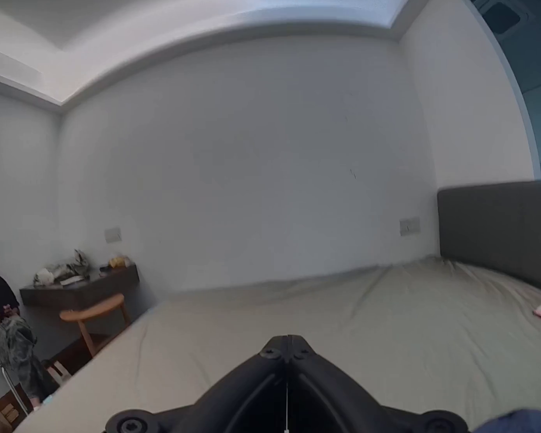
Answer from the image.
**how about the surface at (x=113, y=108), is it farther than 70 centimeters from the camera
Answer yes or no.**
yes

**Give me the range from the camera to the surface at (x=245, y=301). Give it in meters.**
about 1.131 meters

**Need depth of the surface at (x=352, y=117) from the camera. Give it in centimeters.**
about 136.3 centimeters

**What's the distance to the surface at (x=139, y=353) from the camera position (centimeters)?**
about 66.2 centimeters

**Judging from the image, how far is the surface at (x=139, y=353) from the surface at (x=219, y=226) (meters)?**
about 0.905 meters

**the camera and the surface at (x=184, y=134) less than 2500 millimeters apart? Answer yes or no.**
yes

